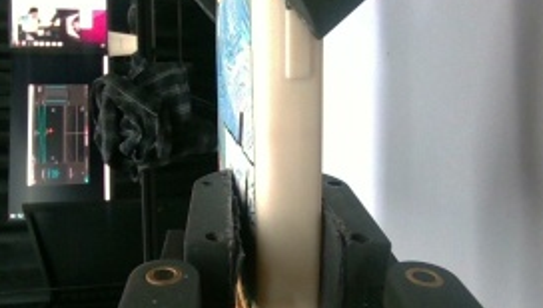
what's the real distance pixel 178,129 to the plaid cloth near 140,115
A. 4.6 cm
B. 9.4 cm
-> B
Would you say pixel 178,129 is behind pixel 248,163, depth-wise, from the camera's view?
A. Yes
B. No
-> A
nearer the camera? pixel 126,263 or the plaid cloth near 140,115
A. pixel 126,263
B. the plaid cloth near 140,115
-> B
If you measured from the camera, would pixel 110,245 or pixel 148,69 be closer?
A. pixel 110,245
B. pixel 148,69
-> B
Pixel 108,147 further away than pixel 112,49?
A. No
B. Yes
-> A
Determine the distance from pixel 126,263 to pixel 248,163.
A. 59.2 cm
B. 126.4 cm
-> B
